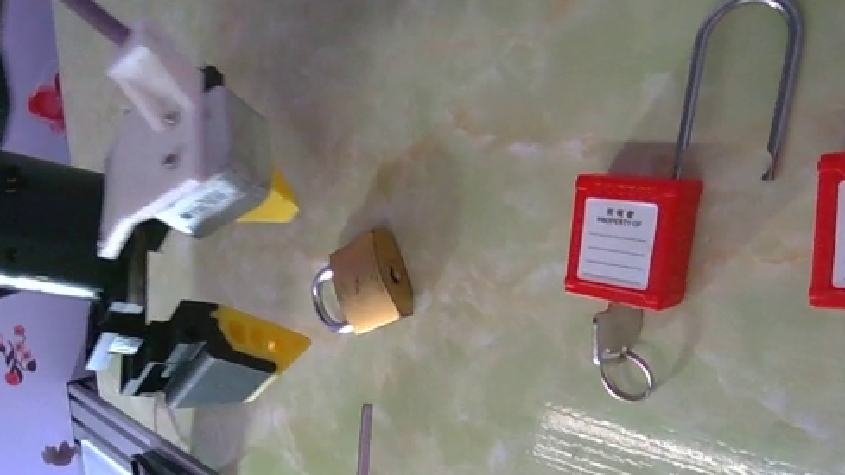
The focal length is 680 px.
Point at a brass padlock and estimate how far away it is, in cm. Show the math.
Position in the image: (367, 272)
Edges: (344, 247), (376, 327)
Span in pixels = √((376 - 344)² + (327 - 247)²) = 86 px
Actual span ≈ 4.6 cm
Distance = focal length × actual span / span in pixels = 680 × 4.6 / 86 = 36.4 cm
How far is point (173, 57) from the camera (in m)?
0.235
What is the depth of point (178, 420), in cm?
59.9
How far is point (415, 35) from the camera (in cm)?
31.8
